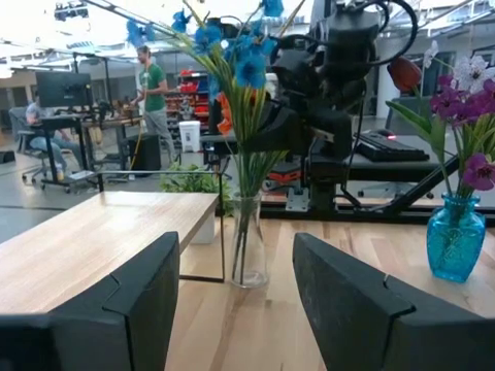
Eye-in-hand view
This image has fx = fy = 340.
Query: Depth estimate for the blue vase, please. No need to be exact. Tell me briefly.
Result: 49 cm or so.
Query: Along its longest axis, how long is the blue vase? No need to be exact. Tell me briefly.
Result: Estimated 13 cm.
